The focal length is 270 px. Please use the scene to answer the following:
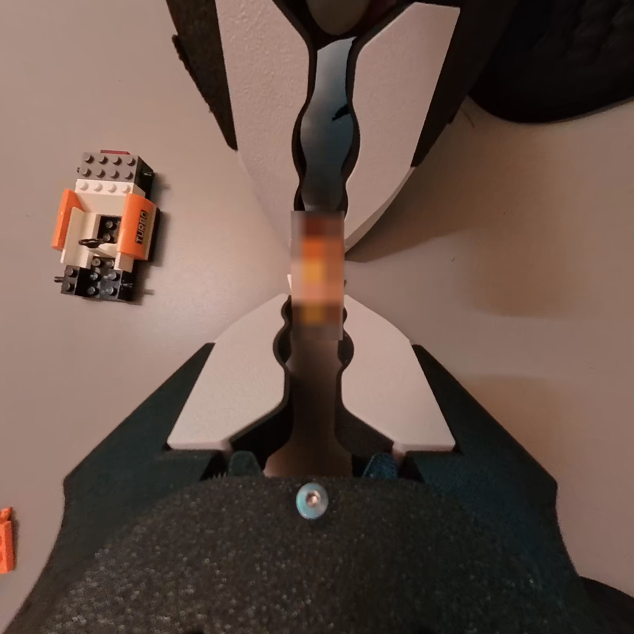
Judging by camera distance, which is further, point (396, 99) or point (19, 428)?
point (19, 428)

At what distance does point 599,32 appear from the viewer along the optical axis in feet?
0.446

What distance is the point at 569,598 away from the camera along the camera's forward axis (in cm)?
4.2

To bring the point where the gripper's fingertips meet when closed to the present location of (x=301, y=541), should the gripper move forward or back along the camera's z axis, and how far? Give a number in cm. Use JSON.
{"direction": "back", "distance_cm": 10.0}

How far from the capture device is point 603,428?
134mm

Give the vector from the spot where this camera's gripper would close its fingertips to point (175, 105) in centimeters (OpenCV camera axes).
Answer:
(-8.7, -12.2, 2.2)

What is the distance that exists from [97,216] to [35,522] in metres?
0.168

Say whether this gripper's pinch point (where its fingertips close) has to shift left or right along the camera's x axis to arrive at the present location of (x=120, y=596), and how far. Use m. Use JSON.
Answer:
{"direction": "left", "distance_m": 0.027}

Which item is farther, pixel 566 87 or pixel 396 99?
pixel 566 87

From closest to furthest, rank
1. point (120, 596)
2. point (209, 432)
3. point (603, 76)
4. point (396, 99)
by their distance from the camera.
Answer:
point (120, 596)
point (209, 432)
point (396, 99)
point (603, 76)

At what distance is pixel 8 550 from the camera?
0.449 feet

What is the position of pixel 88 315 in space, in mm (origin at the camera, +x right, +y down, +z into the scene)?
(-131, -1, 153)

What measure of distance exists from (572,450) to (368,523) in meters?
0.152

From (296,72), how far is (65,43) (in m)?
0.208

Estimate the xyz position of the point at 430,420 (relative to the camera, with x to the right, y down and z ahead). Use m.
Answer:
(0.029, 0.027, 0.068)

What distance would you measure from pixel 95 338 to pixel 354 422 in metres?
0.159

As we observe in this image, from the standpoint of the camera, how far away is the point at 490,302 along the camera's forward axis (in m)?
0.144

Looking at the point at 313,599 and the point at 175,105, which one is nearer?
the point at 313,599

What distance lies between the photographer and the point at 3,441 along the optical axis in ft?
0.481

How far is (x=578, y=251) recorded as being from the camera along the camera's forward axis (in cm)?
14.5

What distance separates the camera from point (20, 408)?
148 mm

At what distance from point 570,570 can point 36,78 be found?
324 millimetres

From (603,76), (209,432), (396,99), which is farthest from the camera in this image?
(603,76)

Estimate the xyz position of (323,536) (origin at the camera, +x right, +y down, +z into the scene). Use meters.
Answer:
(0.001, 0.037, 0.045)

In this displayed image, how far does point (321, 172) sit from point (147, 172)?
100 mm

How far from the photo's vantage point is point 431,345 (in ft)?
0.469

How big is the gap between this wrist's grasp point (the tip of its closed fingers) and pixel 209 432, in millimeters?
91
